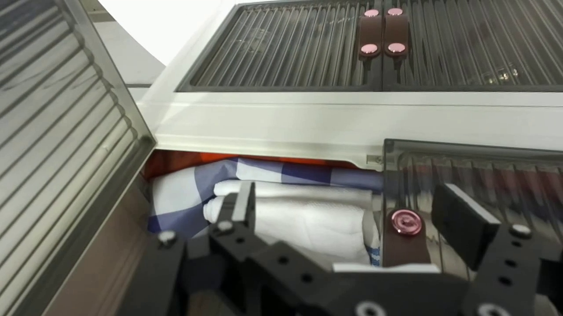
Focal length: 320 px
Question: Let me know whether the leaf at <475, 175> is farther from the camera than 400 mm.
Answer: No

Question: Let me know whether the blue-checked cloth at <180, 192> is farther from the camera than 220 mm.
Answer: Yes

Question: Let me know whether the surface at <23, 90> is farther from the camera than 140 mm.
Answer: Yes

